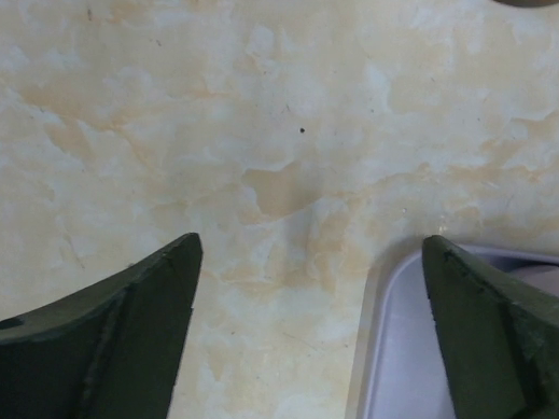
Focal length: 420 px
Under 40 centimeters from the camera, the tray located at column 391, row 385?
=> yep
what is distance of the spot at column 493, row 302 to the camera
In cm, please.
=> Depth: 8.8 centimeters.
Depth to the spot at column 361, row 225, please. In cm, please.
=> Close to 22.8 centimeters.
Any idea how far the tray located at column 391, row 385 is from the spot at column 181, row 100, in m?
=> Somewhere around 0.192 meters.
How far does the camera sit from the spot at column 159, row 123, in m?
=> Around 0.225 meters.
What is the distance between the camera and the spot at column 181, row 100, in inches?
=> It's roughly 8.8 inches from the lens.
